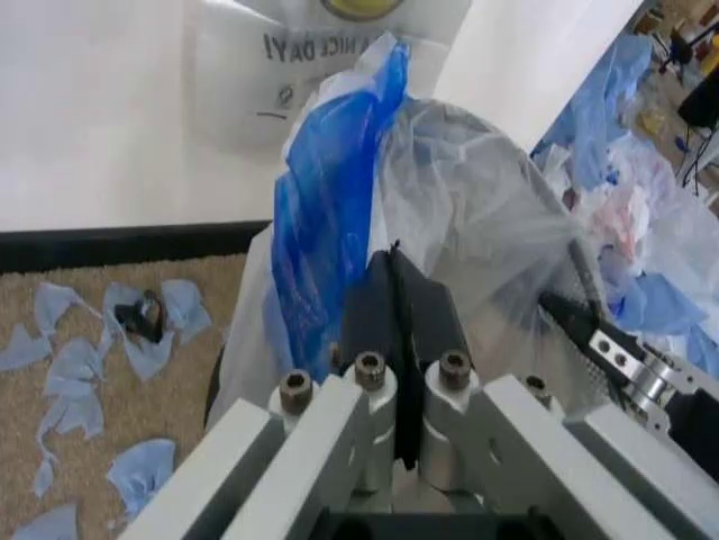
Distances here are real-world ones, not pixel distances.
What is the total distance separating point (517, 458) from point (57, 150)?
44.6 cm

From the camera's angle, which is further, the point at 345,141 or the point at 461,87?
the point at 461,87

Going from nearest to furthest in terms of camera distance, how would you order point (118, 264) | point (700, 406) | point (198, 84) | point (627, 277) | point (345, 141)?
point (345, 141), point (700, 406), point (198, 84), point (118, 264), point (627, 277)

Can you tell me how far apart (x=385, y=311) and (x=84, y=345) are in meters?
0.45

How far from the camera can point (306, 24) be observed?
0.32m

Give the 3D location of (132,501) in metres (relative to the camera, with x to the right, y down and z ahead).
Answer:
(-0.240, 0.183, 0.388)

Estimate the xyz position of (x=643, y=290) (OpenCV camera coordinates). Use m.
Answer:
(0.654, 0.031, 0.830)

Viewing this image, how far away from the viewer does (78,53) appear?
309 mm

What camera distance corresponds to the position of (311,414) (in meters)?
0.07

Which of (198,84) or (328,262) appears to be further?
(198,84)

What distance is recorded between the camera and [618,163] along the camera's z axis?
0.88 meters

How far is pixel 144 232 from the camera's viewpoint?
459mm

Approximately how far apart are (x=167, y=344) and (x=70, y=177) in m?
0.18

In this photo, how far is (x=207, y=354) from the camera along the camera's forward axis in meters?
0.48

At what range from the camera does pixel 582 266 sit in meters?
0.24

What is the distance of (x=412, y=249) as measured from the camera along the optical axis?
0.518 ft

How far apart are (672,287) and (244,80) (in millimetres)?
964

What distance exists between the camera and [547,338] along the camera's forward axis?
0.848 feet

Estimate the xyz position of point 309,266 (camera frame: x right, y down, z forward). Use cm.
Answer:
(-1.9, -0.2, 14.5)

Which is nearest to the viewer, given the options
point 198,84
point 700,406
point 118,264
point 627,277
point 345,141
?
point 345,141

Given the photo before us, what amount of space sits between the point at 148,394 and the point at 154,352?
3.9 cm

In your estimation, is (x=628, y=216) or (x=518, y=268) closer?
(x=518, y=268)

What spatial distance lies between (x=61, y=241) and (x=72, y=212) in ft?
0.11
